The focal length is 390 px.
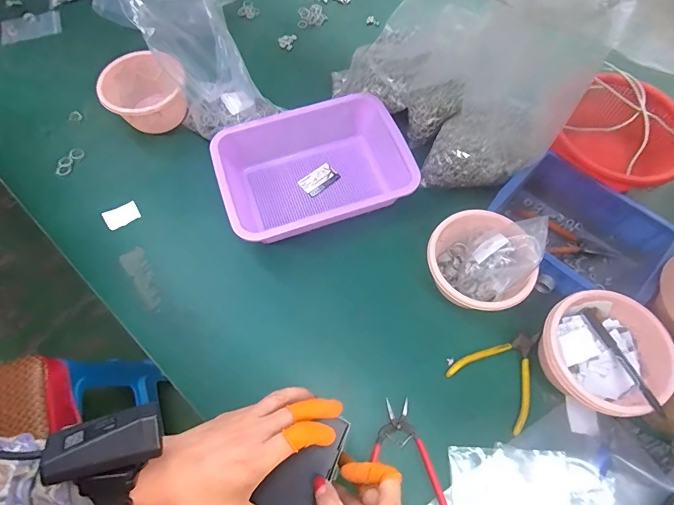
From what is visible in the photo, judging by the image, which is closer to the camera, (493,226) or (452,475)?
(452,475)

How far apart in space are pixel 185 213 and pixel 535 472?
656 mm

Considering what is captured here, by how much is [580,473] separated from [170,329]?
59.6cm

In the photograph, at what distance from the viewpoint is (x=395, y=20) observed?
77.3 centimetres

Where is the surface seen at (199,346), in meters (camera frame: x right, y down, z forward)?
(-0.204, 0.140, 0.583)

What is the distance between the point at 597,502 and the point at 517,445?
0.105 m

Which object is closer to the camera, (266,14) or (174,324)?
(174,324)

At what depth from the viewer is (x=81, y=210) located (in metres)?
0.721

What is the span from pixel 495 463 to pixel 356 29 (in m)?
0.879

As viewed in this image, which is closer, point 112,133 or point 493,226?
point 493,226

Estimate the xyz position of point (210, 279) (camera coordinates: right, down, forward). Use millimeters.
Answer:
(-199, 42, 617)

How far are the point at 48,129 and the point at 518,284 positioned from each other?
2.910 ft

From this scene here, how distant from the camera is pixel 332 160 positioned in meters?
0.731

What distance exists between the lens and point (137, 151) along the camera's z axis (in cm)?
74.4

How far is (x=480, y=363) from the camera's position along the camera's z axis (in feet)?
1.851

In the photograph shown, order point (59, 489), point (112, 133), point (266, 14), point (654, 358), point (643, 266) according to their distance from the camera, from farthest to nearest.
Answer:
1. point (266, 14)
2. point (112, 133)
3. point (643, 266)
4. point (654, 358)
5. point (59, 489)

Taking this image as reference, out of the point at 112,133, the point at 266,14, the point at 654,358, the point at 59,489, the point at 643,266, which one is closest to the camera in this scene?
the point at 59,489

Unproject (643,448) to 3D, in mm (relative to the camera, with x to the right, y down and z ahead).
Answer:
(404, 258, 509)

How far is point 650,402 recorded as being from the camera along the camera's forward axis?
0.459 metres

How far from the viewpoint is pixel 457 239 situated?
63.3 centimetres

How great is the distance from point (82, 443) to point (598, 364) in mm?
563

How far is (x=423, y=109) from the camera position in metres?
0.693

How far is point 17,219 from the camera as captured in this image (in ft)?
4.874
